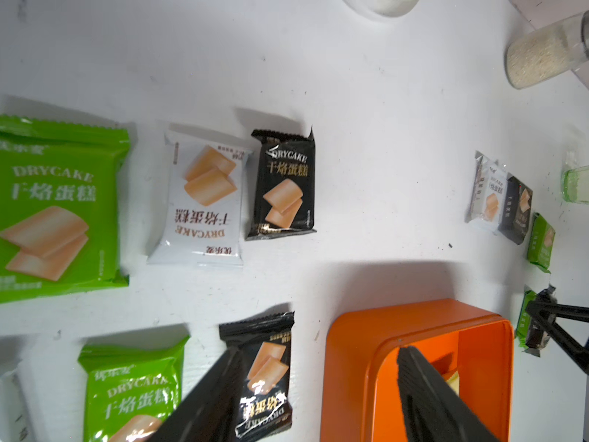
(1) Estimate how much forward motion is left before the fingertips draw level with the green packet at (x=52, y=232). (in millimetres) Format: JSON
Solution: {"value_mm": 41}
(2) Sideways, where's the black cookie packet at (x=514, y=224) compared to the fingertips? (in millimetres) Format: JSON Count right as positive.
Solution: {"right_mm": 261}
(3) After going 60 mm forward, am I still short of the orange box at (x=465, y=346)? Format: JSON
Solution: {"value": true}
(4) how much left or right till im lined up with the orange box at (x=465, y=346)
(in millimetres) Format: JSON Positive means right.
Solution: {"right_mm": 166}
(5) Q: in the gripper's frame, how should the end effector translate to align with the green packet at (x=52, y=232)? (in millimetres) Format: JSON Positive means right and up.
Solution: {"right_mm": -130, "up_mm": 28}
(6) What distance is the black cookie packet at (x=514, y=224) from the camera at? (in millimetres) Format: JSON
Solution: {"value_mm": 337}
